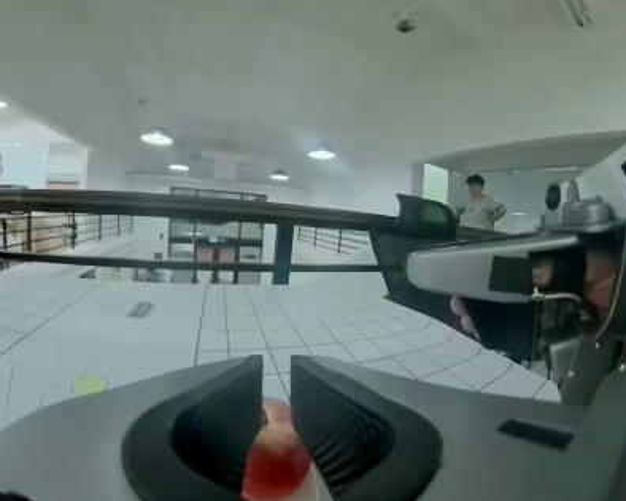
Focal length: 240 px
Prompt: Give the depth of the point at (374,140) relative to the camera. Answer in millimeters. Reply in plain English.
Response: The range from the camera to the point at (374,140) is 4370 millimeters.

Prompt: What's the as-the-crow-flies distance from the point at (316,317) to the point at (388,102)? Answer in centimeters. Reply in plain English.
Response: The point at (316,317) and the point at (388,102) are 454.9 centimeters apart.

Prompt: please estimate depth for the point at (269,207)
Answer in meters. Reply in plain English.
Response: The depth of the point at (269,207) is 0.801 meters.

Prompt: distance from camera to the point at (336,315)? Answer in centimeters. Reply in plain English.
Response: The camera is separated from the point at (336,315) by 55.7 centimeters.

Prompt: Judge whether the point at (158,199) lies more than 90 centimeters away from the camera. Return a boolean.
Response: false

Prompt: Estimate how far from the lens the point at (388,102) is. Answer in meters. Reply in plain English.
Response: The depth of the point at (388,102) is 3.850 meters.

